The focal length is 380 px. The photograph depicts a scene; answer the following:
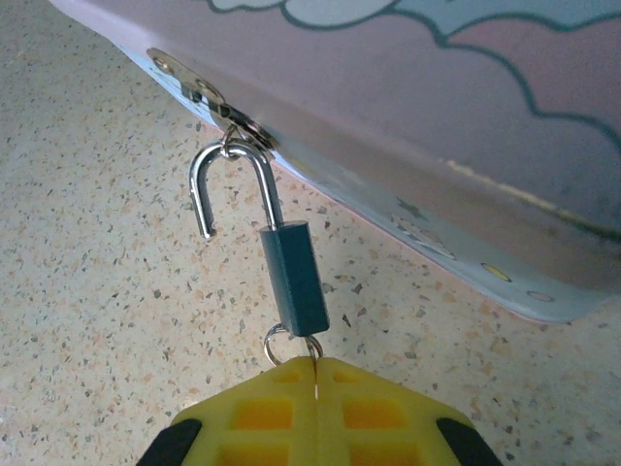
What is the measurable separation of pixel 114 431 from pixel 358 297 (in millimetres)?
102

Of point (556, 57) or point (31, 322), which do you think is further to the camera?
point (31, 322)

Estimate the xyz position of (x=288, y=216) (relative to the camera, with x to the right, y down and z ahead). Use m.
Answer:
(-0.008, -0.007, 0.134)

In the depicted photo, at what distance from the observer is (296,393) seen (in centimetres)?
7.3

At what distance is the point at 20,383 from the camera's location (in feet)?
0.533

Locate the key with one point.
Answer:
(313, 351)

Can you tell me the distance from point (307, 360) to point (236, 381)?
45 millimetres

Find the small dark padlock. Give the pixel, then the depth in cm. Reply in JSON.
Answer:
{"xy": [294, 277], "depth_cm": 8.2}

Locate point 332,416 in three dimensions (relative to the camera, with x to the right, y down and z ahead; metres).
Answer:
(0.003, 0.031, 0.065)

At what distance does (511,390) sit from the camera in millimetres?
92

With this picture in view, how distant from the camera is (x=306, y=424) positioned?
0.205 feet

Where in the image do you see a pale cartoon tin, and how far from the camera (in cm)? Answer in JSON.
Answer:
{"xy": [466, 126], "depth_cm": 4.6}

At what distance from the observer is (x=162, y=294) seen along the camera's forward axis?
14.6 cm

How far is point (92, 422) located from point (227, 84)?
13.8 centimetres

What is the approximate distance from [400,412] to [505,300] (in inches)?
1.70

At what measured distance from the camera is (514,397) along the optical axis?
0.091 m

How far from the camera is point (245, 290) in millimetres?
132

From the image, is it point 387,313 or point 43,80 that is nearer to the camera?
point 387,313

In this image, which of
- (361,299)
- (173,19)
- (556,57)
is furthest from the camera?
(361,299)

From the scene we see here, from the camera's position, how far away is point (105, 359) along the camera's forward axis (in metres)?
0.148
